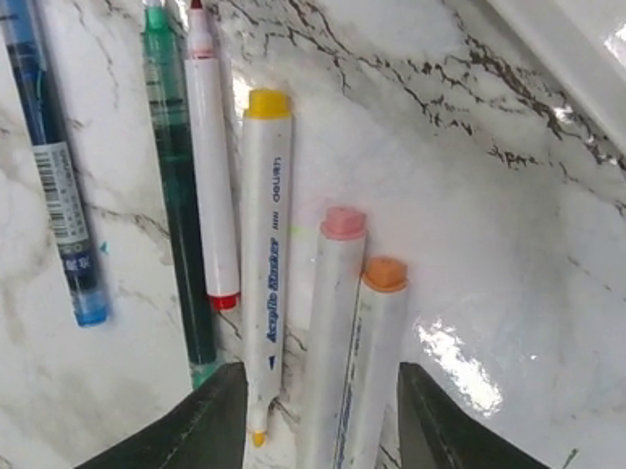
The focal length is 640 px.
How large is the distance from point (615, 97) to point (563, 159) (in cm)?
2.0

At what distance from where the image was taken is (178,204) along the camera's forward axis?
0.19m

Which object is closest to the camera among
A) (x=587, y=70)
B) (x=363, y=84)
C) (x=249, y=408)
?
(x=587, y=70)

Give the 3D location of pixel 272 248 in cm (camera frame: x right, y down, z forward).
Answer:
(-1.1, 0.4, 18.1)

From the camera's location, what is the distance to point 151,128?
0.19 meters

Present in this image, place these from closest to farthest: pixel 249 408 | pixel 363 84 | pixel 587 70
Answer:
pixel 587 70 → pixel 363 84 → pixel 249 408

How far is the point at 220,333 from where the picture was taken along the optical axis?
20.2 centimetres

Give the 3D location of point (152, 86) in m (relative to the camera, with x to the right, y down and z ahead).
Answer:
(-0.043, -0.040, 0.179)

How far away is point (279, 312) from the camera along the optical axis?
189mm

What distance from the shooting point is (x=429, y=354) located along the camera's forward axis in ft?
0.61

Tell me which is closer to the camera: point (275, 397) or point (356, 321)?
point (356, 321)

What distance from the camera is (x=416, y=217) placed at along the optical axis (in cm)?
17.7

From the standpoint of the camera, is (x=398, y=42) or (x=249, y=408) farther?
(x=249, y=408)

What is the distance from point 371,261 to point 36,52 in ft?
0.36

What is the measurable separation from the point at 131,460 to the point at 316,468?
118mm

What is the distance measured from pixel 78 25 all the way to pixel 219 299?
0.09 metres

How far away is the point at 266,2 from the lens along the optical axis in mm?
173

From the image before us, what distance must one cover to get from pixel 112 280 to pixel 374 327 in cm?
8.7

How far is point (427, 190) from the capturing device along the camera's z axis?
174mm

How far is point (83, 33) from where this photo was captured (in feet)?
0.62

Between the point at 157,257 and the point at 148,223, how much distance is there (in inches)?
0.43

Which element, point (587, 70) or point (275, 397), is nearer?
point (587, 70)

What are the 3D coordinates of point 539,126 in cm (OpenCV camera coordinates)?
(5.8, -2.7, 16.3)
